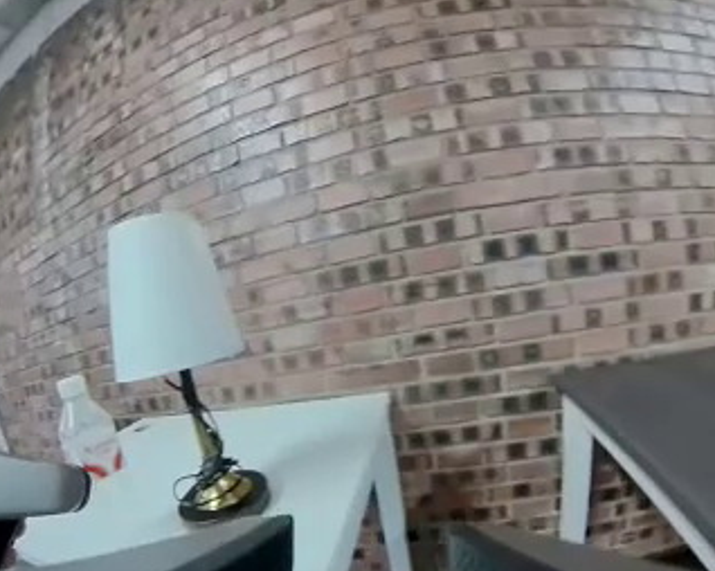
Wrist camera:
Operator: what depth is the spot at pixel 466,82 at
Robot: 721 millimeters.
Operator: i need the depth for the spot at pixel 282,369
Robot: 833 millimeters.
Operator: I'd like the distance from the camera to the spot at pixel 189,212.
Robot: 876 millimeters.
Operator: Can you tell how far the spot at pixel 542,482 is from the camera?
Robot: 695 millimeters.
